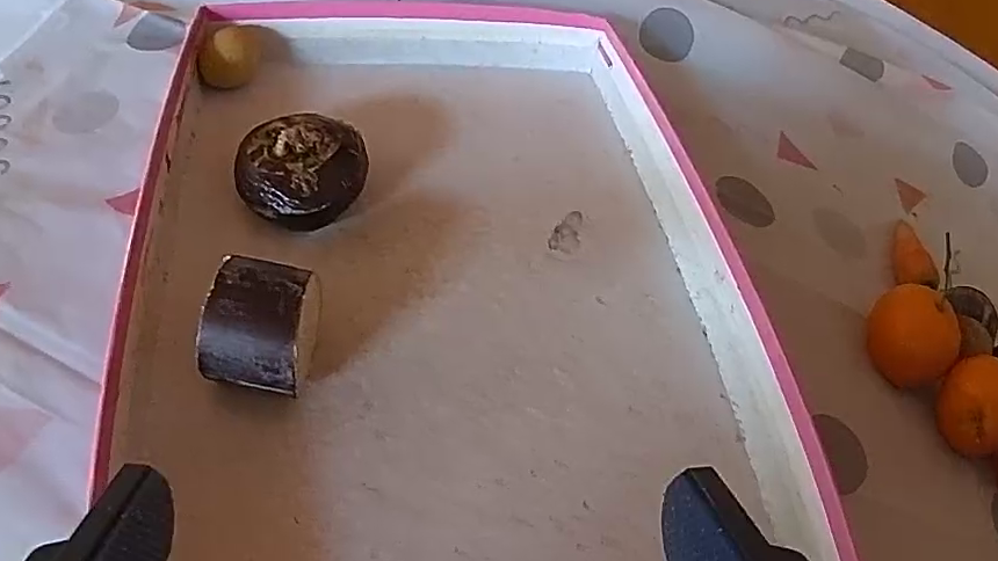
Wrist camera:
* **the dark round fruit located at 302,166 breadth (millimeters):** 45
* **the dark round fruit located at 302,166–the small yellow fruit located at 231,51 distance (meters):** 0.082
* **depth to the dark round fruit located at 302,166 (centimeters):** 23.3
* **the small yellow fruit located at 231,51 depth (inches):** 10.9
